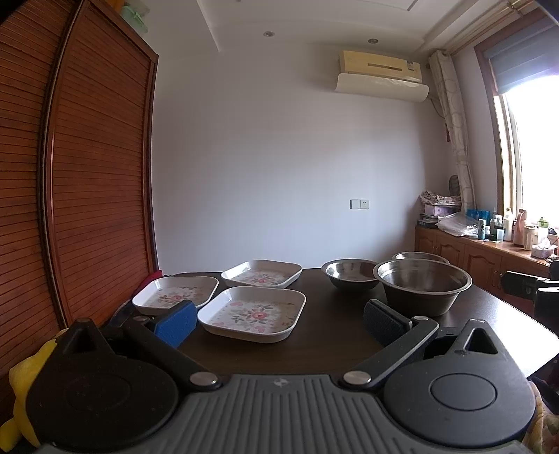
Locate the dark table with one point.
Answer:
[335, 335]

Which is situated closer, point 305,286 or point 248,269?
point 305,286

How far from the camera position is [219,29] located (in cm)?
161.4

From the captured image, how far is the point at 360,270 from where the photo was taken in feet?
1.660

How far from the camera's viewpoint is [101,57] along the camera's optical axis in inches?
25.93

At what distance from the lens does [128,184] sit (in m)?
1.034

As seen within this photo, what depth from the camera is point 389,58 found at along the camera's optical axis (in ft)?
5.742

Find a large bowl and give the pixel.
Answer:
(422, 286)

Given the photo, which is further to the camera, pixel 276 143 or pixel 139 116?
pixel 276 143

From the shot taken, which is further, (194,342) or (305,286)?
(305,286)

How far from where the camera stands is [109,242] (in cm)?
89.2

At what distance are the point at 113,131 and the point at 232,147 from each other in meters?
1.277

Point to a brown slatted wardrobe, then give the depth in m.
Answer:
[70,196], 0.644 m

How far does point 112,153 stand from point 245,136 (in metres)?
1.336

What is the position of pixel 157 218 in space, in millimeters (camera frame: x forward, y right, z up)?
(2163, -1127, 210)

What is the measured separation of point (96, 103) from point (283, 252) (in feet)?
5.824

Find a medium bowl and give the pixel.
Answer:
[350,273]

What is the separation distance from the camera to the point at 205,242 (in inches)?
86.41

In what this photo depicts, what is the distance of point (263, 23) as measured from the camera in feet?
5.222

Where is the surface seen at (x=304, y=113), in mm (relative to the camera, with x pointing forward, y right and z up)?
(2016, 183, 1080)

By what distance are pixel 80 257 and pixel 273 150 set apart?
170.7 cm
